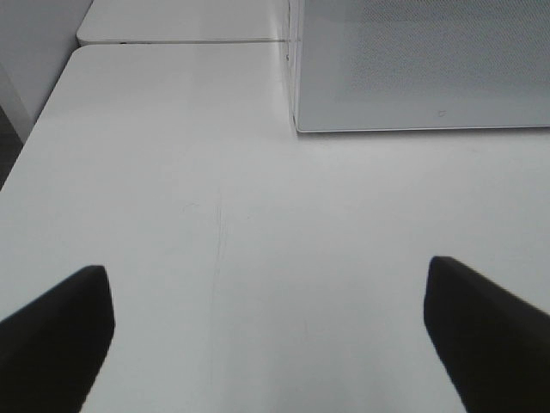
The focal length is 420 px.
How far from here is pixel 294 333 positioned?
37.8 cm

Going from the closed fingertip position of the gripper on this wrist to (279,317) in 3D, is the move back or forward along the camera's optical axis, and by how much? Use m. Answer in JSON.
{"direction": "forward", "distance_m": 0.268}

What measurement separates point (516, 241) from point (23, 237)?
51.4 cm

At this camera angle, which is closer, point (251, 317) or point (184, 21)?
point (251, 317)

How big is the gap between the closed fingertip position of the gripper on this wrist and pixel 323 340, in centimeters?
27.7

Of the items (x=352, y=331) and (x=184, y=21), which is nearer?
(x=352, y=331)

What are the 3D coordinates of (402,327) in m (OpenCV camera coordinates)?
(0.116, 0.125, 0.382)

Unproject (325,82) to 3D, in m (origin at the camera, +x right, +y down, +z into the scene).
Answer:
(0.059, -0.120, 0.482)

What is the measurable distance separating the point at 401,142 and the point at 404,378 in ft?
0.968

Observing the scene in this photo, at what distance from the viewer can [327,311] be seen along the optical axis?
0.393 m

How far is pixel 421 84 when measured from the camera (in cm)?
49.2

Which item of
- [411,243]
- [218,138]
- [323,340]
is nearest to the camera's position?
[323,340]

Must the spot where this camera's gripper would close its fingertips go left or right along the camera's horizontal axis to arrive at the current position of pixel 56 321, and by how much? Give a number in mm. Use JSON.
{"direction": "left", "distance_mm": 46}

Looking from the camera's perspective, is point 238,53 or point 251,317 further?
point 238,53

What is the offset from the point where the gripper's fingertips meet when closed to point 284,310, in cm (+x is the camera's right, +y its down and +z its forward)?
(1.0, 8.1, 27.2)

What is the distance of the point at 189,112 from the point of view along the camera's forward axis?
594mm

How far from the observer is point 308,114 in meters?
0.517

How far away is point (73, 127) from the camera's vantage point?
1.879ft

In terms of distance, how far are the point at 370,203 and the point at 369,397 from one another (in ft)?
0.673

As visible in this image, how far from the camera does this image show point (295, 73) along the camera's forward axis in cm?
50.4

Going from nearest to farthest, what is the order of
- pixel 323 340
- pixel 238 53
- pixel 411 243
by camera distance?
pixel 323 340 < pixel 411 243 < pixel 238 53

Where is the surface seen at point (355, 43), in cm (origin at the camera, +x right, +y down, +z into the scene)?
(8.6, -15.2, 44.9)

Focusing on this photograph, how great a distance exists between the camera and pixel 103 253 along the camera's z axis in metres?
0.437

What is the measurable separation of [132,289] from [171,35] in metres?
0.484

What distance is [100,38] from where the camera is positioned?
0.726m

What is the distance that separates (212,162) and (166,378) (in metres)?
0.257

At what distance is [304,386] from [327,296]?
0.085m
